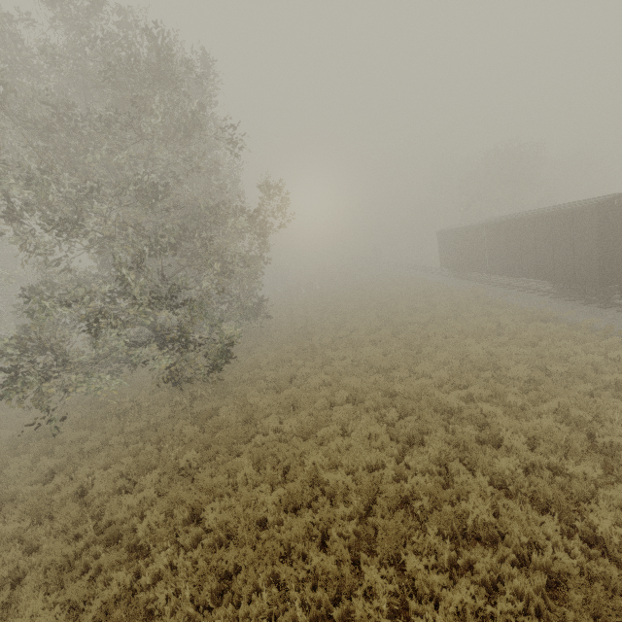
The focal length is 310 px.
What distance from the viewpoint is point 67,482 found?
960cm

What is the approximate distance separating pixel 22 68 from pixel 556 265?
2449 centimetres

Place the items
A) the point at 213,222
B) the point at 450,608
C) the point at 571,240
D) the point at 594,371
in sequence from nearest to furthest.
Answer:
the point at 450,608
the point at 594,371
the point at 213,222
the point at 571,240

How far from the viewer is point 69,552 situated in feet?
21.6

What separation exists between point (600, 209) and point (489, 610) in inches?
621

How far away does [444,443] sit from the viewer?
8.30m

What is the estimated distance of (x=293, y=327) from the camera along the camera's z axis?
24219 mm

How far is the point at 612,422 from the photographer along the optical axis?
7.87 m

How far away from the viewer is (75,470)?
10.5 metres

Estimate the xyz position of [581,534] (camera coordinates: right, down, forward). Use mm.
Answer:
(4709, 3880, 5410)

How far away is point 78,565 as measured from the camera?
260 inches

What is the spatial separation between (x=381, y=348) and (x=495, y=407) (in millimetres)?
7343

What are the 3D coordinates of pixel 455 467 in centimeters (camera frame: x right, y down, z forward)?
(333, 362, 717)

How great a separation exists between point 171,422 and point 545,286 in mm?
23166

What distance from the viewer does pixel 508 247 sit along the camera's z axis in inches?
782

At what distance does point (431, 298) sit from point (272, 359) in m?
14.0

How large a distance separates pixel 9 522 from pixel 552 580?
1235 centimetres

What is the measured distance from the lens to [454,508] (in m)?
6.07

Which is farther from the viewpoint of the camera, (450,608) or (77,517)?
(77,517)

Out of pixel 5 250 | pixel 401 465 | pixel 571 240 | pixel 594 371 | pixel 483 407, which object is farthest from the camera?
pixel 5 250

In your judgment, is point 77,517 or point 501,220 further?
point 501,220

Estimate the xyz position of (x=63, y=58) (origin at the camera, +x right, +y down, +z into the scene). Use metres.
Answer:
(-8.23, -8.39, 10.35)
